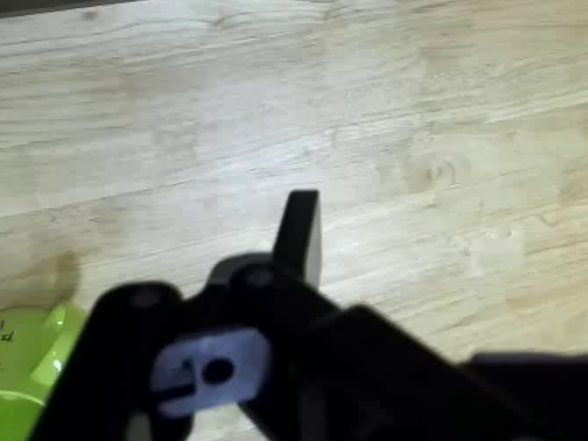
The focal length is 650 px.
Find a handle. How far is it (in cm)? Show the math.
Position in the image: (65, 319)
Edge pixels: (37, 382), (72, 304)
Size in the image = √((72 − 37)² + (382 − 304)²) = 85 px
True size ≈ 6.2 cm
Distance from the camera = focal length × true size ÷ size in the image = 650 × 6.2 ÷ 85 = 47.4 cm
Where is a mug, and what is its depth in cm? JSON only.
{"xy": [18, 346], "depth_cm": 44.8}
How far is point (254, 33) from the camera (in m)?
0.47
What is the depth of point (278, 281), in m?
0.11
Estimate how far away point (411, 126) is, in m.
0.54
